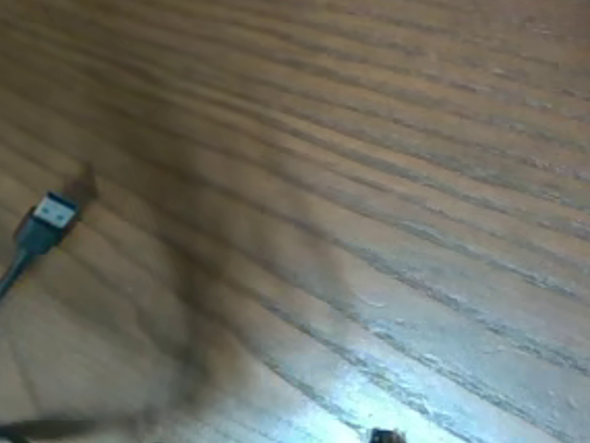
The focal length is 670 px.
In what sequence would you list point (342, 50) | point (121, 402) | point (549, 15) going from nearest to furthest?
point (549, 15) → point (342, 50) → point (121, 402)

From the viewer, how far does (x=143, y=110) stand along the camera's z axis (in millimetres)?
237

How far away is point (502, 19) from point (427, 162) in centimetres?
4.1

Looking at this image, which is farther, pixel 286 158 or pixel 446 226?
pixel 286 158

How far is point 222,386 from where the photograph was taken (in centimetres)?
22.7

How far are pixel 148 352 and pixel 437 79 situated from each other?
0.138m

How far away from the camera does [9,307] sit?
277 millimetres

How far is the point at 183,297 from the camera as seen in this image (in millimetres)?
233

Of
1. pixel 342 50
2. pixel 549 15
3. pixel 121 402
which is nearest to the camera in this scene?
pixel 549 15

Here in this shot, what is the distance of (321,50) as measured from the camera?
20.5 cm

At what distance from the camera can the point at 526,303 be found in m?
0.181

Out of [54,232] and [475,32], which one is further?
[54,232]

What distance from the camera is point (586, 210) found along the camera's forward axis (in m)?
0.173

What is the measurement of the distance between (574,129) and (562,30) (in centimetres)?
2.5

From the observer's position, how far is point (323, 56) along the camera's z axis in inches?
8.07

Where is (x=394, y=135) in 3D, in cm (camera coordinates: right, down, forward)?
(2.8, -2.4, 19.6)

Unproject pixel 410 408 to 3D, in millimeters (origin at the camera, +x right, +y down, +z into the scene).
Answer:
(34, 55, 196)

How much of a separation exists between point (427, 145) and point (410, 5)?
1.54 inches

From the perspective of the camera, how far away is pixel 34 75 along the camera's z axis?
26.3 centimetres

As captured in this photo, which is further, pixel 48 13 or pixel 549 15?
pixel 48 13

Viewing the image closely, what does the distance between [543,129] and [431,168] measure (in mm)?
30

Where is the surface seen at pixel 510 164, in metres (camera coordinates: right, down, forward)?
(0.056, -0.015, 0.181)
